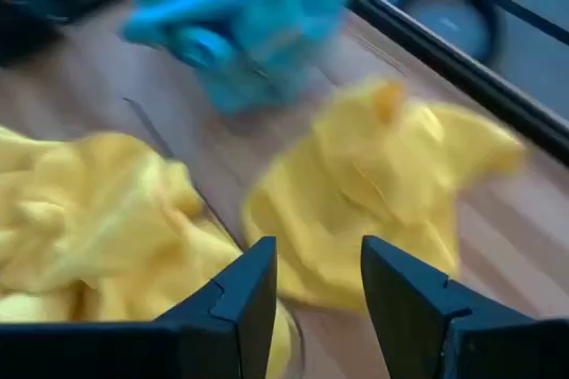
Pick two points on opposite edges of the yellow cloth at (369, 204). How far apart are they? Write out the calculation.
Physical size ≈ 21.3 cm
Edges: (315, 304), (426, 102)
Size in the image = √((426 - 315)² + (304 - 102)²) = 230 px
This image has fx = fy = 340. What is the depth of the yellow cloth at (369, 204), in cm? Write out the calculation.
Distance = focal length × physical size / size in the image = 340 × 21.3 / 230 = 31.5 cm
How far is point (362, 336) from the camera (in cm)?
27.4
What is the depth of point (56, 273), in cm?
20.6
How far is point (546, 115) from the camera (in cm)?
33.0
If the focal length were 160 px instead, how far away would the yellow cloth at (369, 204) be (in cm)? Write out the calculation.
Distance = focal length × physical size / size in the image = 160 × 21.3 / 230 = 14.8 cm
